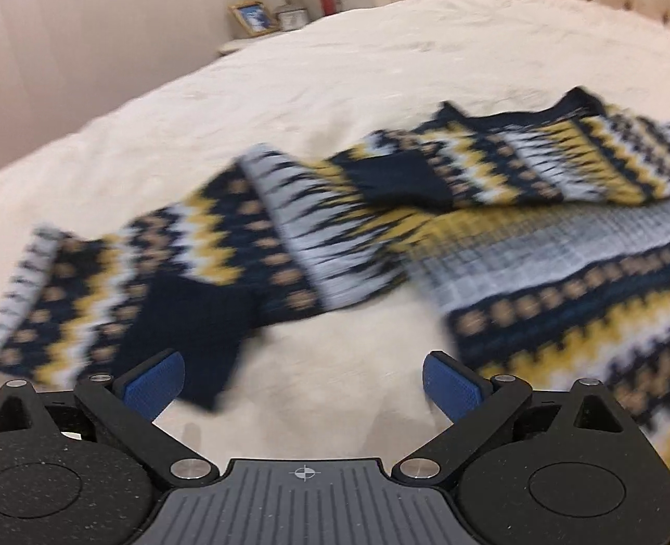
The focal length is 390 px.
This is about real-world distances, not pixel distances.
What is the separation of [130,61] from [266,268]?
3.807 feet

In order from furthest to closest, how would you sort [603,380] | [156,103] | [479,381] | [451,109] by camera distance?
[156,103], [451,109], [603,380], [479,381]

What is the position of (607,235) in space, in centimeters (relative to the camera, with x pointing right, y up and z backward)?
(16.8, 2.2, -19.4)

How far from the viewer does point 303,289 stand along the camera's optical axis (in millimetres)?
184

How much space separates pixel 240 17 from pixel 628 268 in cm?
151.7

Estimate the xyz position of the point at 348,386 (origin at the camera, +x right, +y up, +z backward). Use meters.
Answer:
(0.006, -0.045, -0.147)

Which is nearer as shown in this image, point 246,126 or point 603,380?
point 603,380

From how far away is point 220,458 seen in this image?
0.129 meters

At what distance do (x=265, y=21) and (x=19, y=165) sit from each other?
1267 millimetres

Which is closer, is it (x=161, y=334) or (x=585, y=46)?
(x=161, y=334)

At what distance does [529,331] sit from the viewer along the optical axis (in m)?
0.146

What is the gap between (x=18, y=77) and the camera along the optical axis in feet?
2.134

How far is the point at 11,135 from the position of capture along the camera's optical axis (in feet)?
2.261

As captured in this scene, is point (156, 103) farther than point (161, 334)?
Yes

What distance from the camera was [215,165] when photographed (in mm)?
283

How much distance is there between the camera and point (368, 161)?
0.874ft

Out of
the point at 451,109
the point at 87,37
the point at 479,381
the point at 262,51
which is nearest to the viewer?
the point at 479,381

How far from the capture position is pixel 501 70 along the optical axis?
430mm

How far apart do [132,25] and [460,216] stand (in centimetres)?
122.5

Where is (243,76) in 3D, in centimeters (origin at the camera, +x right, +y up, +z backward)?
(-12.1, 26.7, -46.8)

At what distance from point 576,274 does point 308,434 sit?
0.491ft

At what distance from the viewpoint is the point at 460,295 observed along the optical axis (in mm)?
163

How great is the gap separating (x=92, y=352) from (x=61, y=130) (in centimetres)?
101.4
